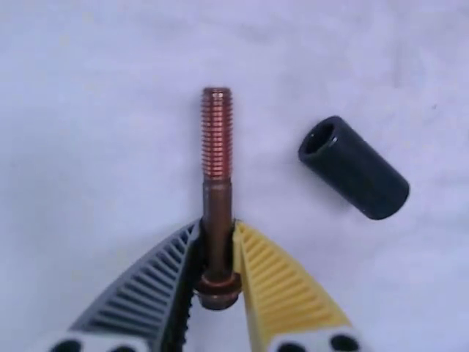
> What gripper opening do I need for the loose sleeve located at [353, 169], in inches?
Best guess: 0.7in.
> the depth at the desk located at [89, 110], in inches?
Approximately 4.3in.
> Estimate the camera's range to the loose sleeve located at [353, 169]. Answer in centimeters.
Somewhere near 10.9cm.
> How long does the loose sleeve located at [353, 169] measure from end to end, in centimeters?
I'd put the loose sleeve located at [353, 169] at 4.1cm.
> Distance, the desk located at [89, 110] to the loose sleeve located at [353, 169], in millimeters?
Approximately 90mm.
